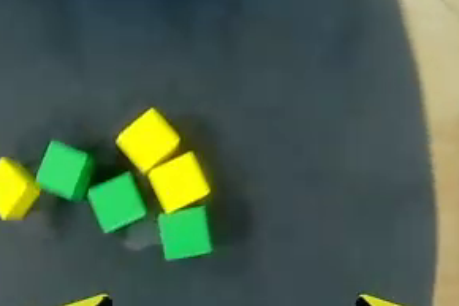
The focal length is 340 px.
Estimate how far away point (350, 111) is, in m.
0.27
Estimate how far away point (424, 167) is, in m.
0.28
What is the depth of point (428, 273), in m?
0.27
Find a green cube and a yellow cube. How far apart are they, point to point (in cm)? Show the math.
Green cube: pixel (117, 203), depth ~ 19.9 cm
Yellow cube: pixel (149, 140), depth ~ 20.6 cm
Gap across the image ~ 4.4 cm
Depth gap = 20.6 - 19.9 = 0.7 cm
Straight-line distance = sqrt(gap across the image**2 + depth gap**2) = sqrt(4.4**2 + 0.7**2) = 4.5 cm
